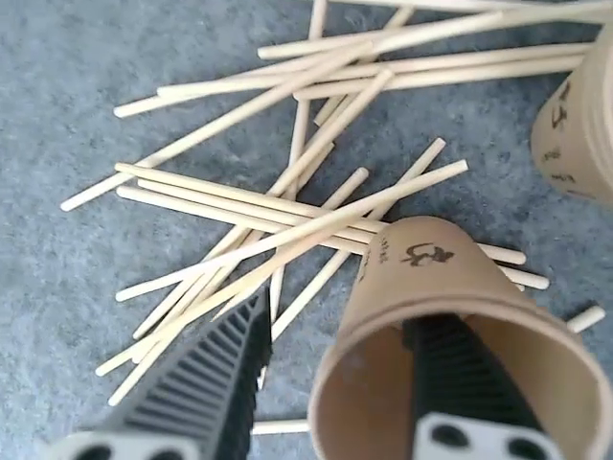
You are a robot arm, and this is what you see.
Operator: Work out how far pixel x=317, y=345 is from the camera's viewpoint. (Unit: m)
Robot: Depth: 0.219 m.
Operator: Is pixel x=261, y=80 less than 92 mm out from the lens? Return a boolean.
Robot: false
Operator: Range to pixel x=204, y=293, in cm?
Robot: It's roughly 22.9 cm from the lens.
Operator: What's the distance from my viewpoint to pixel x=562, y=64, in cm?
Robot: It's 17.5 cm away.
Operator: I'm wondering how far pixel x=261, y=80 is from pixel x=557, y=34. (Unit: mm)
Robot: The distance is about 127 mm.
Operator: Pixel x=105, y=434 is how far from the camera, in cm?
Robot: About 7.7 cm from the camera.
